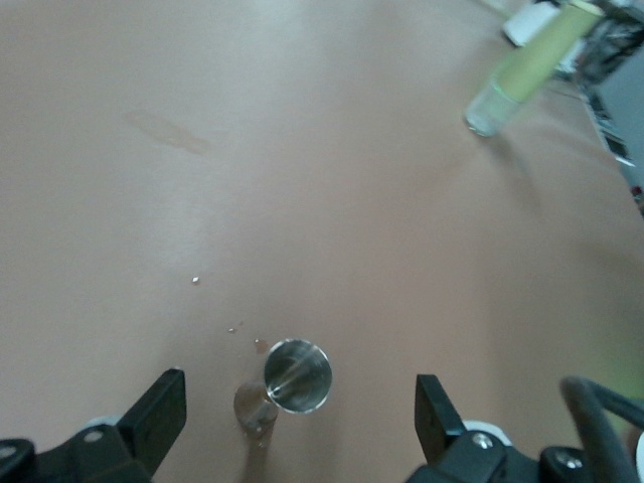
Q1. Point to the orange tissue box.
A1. I can't tell, because I don't see any orange tissue box.

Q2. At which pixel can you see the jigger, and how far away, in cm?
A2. (287, 384), 25.6 cm

